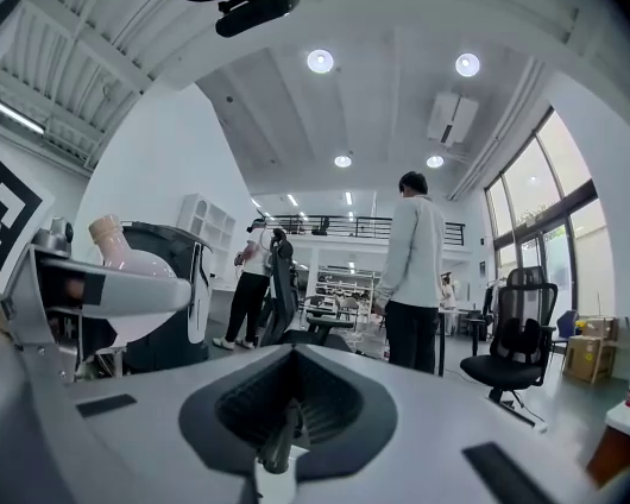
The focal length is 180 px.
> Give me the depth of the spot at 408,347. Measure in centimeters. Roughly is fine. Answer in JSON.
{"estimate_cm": 87}
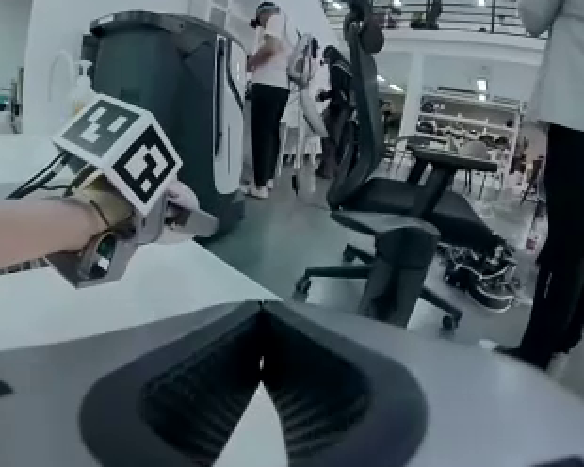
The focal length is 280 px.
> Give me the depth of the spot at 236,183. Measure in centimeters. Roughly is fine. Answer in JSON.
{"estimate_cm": 150}
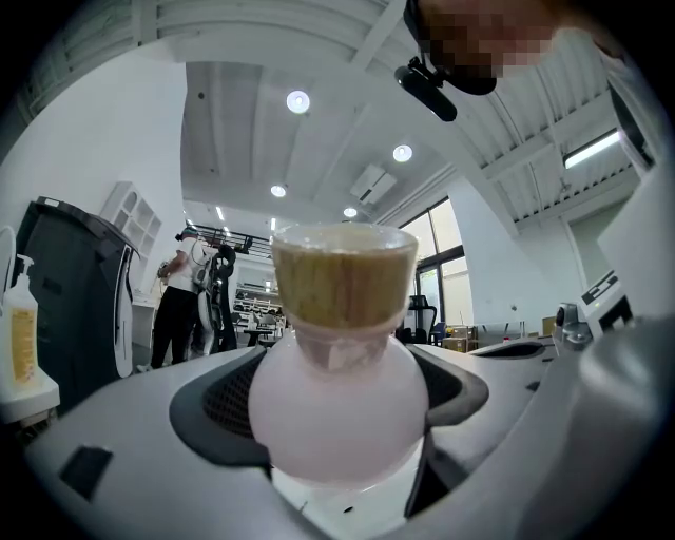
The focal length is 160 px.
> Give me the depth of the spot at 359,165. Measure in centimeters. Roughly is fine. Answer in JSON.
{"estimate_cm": 479}
